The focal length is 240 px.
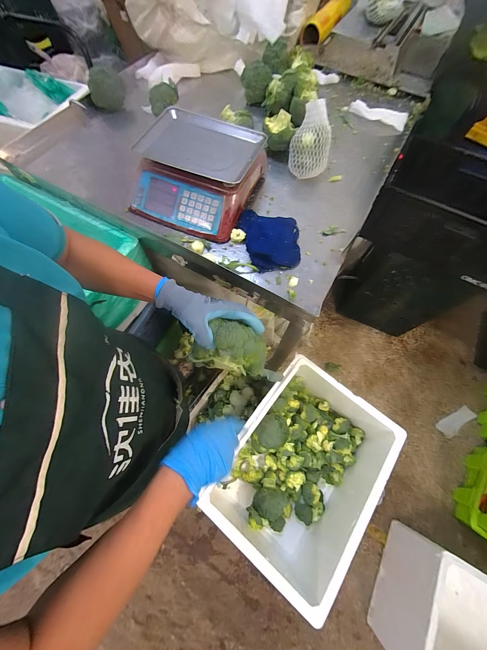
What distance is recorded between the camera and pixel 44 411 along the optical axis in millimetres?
209

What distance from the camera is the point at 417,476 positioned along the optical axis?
1167 millimetres

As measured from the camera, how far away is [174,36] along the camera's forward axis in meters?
0.918

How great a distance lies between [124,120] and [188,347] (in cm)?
102.8

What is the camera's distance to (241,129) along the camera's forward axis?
0.707m

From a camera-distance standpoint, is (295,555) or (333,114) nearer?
(295,555)

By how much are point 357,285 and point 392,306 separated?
20.6 centimetres

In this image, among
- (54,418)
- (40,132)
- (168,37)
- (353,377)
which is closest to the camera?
(54,418)

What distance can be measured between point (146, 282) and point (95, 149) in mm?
829

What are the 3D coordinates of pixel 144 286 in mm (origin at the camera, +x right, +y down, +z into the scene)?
(-162, -63, 391)

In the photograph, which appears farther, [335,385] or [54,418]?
[335,385]

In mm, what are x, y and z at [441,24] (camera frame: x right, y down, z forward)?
(1033, -1562, 1235)

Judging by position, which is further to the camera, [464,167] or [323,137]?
[464,167]

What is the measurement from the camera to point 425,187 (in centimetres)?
106.1

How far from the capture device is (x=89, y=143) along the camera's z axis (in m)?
0.865

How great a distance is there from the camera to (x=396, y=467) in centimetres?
118.4

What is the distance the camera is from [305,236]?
69.2 cm

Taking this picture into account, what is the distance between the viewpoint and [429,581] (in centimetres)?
83.4

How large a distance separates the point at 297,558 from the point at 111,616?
0.756 m

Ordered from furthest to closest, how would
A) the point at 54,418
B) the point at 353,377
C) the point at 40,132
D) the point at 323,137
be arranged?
the point at 353,377, the point at 40,132, the point at 323,137, the point at 54,418

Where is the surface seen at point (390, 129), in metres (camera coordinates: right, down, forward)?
(0.554, -0.735, 0.894)

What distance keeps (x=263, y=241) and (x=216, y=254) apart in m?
0.131

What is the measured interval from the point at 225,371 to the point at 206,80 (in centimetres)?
124.2
